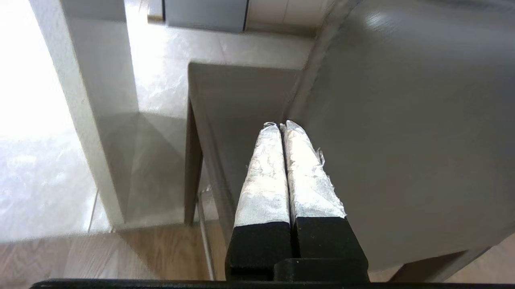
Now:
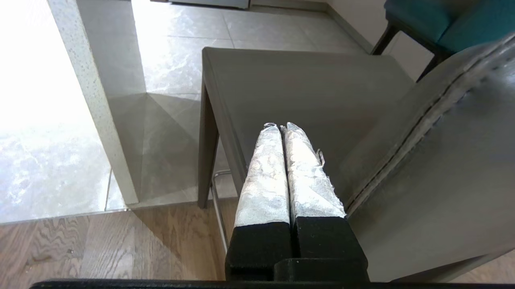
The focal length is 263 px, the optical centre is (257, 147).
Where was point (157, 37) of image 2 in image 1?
[153, 58]
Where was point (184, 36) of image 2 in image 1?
[179, 57]
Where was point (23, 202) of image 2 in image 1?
[2, 222]
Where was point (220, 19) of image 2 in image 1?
[215, 42]
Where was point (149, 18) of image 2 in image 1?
[145, 40]
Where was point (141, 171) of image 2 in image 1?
[128, 191]
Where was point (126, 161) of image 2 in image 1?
[112, 180]
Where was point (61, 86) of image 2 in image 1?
[53, 103]
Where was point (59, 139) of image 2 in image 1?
[46, 157]
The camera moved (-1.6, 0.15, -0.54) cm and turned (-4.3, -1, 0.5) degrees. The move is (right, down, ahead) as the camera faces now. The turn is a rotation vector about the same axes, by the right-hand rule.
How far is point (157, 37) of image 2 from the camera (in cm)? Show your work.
Same point in image 1: (153, 58)
Lens distortion: small
With the camera's turn undone = (153, 58) rotated by (4.3, 1, -0.5) degrees = (155, 37)
Shift in x = 155 − 157 = -2 px, too small to triangulate
Depth by eye ≈ 159.4 cm
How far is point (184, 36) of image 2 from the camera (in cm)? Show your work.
Same point in image 1: (179, 57)
Lens distortion: small
With the camera's turn undone = (179, 57) rotated by (4.3, 1, -0.5) degrees = (181, 36)
Shift in x = 181 − 184 = -3 px, too small to triangulate
Depth by eye ≈ 166.9 cm
